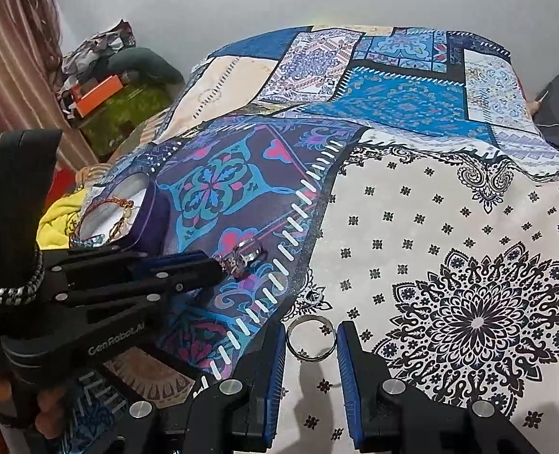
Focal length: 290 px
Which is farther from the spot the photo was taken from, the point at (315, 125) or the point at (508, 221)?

the point at (315, 125)

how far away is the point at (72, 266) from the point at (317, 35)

71.7 centimetres

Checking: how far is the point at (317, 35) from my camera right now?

62.0 centimetres

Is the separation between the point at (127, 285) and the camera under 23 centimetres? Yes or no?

yes

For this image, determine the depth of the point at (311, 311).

16.6 centimetres

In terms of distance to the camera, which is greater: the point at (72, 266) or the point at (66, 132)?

the point at (66, 132)

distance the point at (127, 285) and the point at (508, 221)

22.4 centimetres

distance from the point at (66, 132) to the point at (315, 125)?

192.1 centimetres

